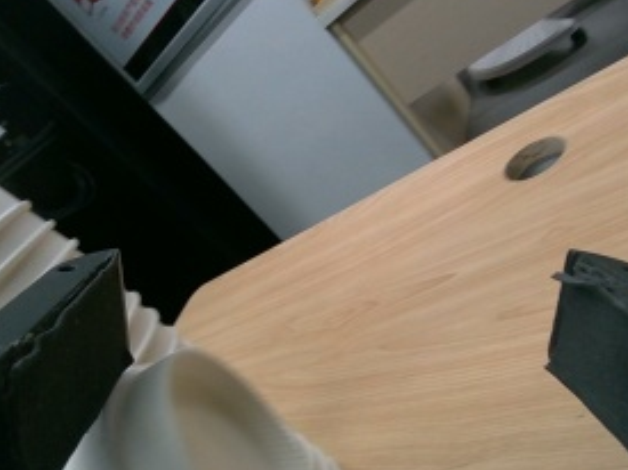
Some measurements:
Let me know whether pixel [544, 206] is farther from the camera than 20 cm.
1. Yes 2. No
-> 1. Yes
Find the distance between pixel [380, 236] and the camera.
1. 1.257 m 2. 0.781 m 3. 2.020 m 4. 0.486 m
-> 4. 0.486 m
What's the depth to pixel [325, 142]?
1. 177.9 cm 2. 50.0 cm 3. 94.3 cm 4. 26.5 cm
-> 1. 177.9 cm
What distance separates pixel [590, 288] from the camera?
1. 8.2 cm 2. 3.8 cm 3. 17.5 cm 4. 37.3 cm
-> 1. 8.2 cm
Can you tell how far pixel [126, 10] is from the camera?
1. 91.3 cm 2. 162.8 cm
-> 2. 162.8 cm
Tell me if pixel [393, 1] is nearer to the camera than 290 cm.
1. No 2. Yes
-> 2. Yes
